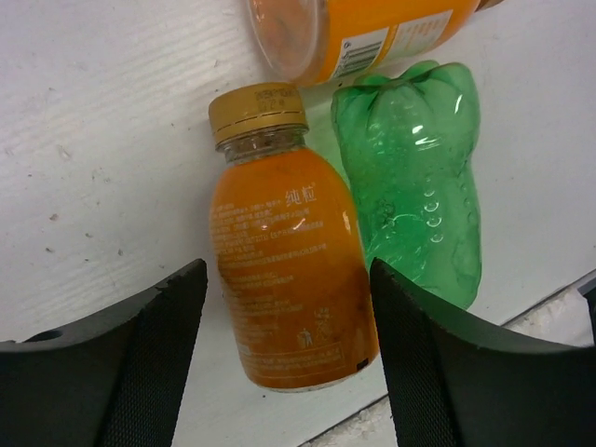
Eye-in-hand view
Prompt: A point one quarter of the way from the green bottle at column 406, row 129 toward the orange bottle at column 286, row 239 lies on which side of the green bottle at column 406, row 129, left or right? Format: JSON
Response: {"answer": "left"}

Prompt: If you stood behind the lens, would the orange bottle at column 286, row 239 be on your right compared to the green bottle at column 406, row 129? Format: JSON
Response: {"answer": "no"}

